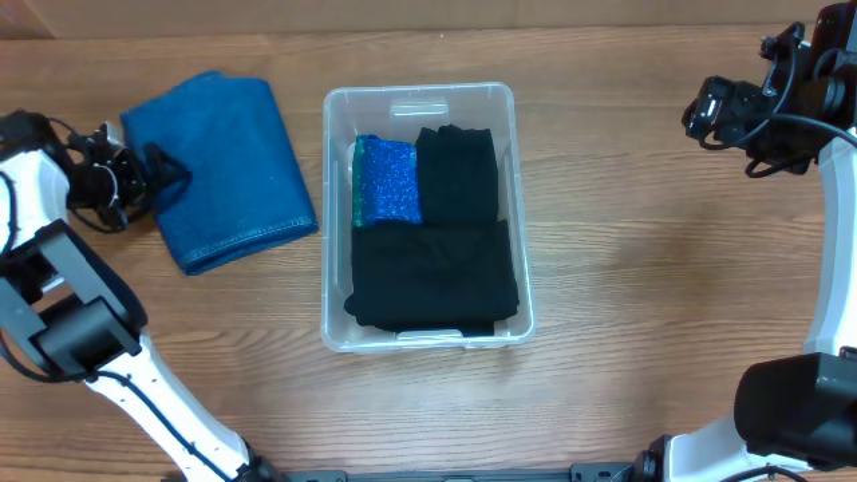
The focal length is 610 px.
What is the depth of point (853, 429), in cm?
44.9
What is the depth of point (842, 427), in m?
0.45
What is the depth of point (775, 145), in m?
0.61
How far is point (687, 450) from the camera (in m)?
0.64
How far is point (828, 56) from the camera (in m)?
0.54
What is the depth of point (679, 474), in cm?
64.3
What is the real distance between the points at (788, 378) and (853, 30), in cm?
30.7
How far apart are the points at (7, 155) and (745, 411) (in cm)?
77.2
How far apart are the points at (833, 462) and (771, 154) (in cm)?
32.1
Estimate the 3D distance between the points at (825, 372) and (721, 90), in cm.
35.6
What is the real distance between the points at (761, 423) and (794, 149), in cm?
28.7
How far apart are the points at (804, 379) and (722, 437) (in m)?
0.17
